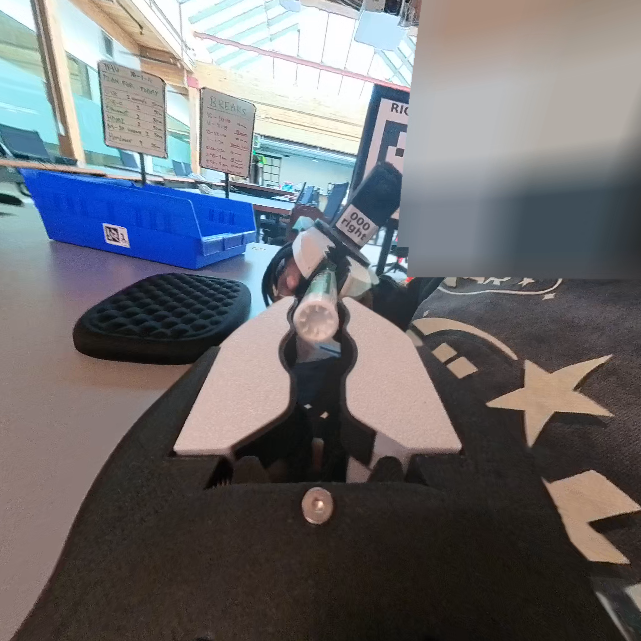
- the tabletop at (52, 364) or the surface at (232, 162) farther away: surface at (232, 162)
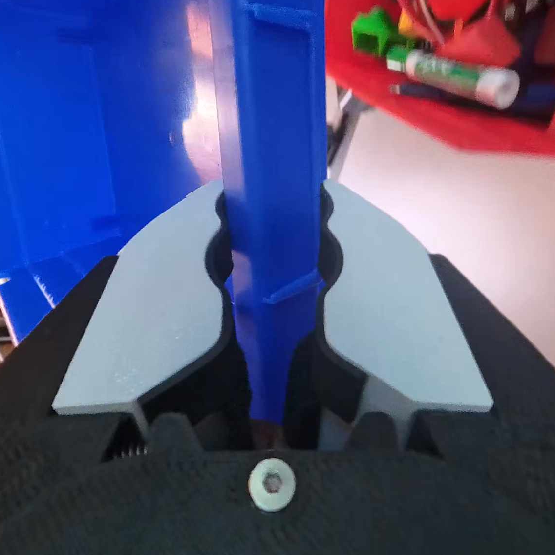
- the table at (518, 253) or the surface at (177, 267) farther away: table at (518, 253)
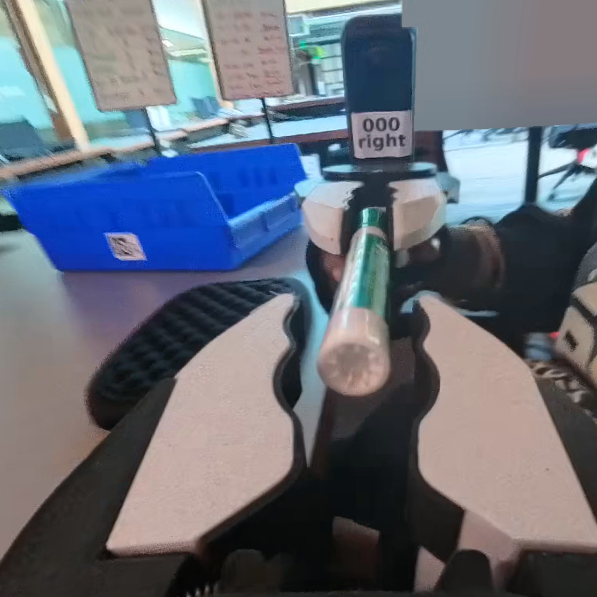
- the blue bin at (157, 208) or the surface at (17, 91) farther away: surface at (17, 91)
